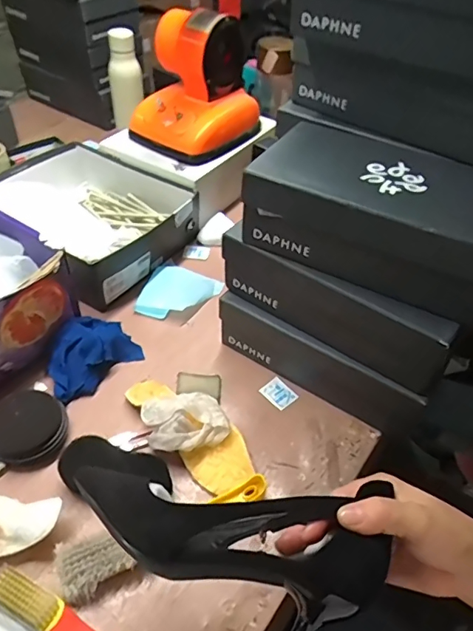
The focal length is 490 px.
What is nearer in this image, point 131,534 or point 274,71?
point 131,534

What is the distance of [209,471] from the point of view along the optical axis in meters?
0.59

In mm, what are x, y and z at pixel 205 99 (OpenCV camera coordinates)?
(-53, -378, 865)

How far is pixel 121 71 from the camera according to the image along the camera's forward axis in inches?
39.44

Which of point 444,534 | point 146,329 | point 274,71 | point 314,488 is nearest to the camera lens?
point 444,534

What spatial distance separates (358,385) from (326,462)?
0.10 meters

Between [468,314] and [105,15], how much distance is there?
0.92m

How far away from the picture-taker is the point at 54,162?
94.3 cm

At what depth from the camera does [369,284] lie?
1.780 ft

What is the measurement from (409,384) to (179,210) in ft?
1.47

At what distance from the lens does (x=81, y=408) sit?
0.65 m

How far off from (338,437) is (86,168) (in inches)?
26.81

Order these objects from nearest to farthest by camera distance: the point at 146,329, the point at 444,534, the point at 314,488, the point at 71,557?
1. the point at 444,534
2. the point at 71,557
3. the point at 314,488
4. the point at 146,329

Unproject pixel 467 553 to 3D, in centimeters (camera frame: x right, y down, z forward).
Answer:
(15.4, 15.8, 32.3)

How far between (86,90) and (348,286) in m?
0.87

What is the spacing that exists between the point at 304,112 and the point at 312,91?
0.03 m

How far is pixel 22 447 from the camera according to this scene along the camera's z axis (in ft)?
1.92

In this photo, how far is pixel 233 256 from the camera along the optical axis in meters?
0.63

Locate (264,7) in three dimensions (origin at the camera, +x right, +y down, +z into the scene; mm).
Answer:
(63, -697, 1115)

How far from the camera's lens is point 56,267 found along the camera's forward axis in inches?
24.81

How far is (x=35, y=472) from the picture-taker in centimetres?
58.3

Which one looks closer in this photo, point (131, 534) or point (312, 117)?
point (131, 534)

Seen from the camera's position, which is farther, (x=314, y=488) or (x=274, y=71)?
(x=274, y=71)
